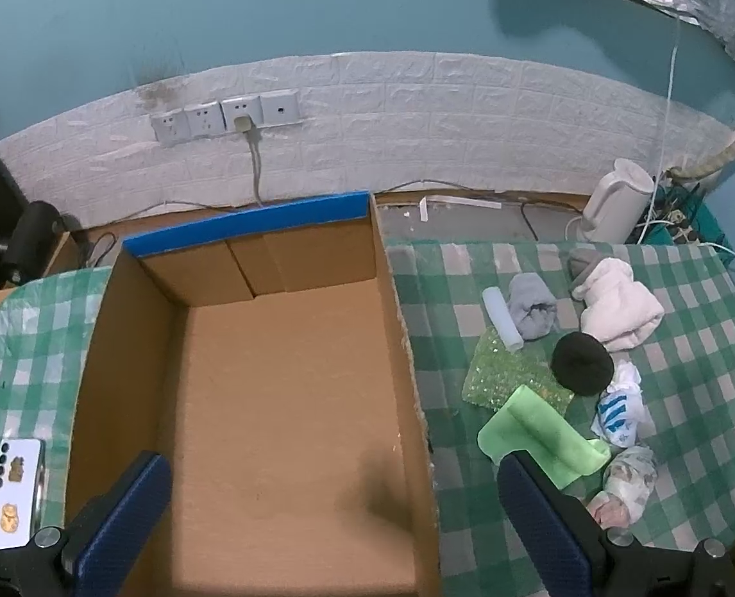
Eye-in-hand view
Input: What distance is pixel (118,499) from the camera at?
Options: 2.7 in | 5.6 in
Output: 2.7 in
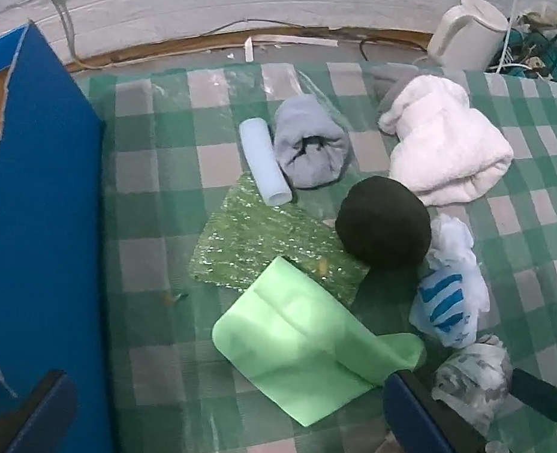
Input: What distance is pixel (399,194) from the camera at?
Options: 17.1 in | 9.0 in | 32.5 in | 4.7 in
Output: 9.0 in
